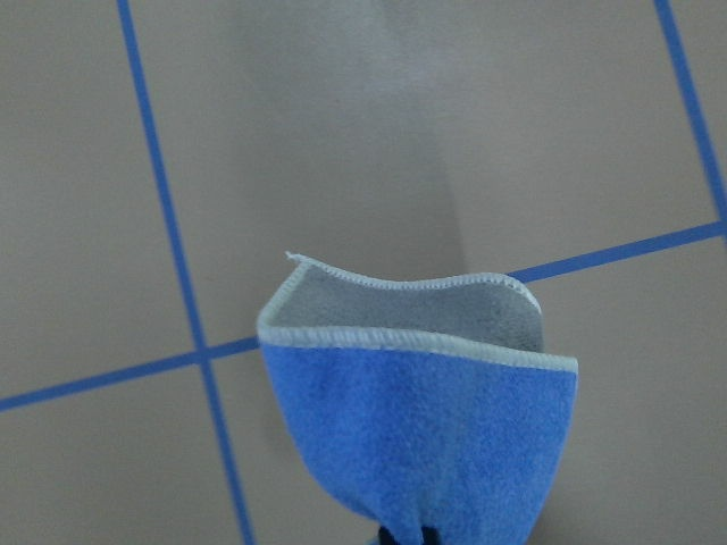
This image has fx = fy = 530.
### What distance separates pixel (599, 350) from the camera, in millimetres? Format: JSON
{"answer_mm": 378}

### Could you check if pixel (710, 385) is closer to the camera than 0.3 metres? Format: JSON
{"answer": false}

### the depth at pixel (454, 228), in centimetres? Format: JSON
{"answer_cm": 39.3}

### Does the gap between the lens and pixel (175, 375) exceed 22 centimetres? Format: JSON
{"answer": true}

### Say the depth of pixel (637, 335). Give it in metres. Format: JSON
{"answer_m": 0.375}

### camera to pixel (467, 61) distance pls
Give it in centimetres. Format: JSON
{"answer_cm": 39.3}

